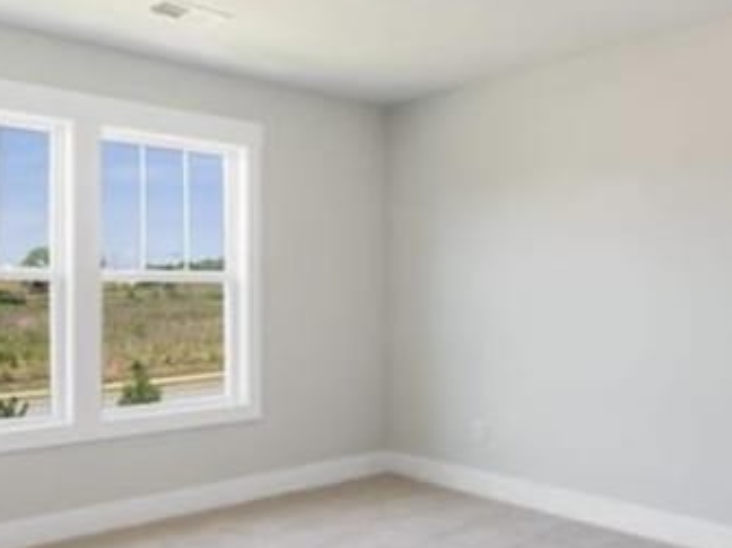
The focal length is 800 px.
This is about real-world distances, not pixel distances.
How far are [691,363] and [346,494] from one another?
203 centimetres

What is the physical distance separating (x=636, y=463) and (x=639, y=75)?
1.95 m

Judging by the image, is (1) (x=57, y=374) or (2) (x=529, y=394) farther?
(2) (x=529, y=394)

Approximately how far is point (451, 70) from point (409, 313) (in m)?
1.58

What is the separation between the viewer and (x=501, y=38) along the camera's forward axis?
4106mm

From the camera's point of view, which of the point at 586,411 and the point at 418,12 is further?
the point at 586,411

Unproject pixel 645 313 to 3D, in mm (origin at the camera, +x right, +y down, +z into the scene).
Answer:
(1381, 198, 4203)

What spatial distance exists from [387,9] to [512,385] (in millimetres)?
2264

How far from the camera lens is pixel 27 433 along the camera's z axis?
367cm

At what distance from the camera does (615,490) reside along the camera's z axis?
14.1ft

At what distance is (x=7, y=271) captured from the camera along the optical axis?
3.70 meters

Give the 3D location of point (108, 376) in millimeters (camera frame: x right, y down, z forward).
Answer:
(-1364, 544, 4105)

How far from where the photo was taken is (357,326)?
5317 millimetres

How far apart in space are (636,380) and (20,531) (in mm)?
3112

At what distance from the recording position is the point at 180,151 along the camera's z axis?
4.53 m

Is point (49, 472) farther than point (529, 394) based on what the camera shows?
No

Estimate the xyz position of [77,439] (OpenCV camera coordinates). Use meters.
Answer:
(-1.44, 0.83, 3.85)

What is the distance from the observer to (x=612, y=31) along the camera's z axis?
161 inches

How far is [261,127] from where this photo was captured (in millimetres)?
4749

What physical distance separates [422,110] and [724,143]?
190 centimetres

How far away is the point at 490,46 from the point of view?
13.9 ft
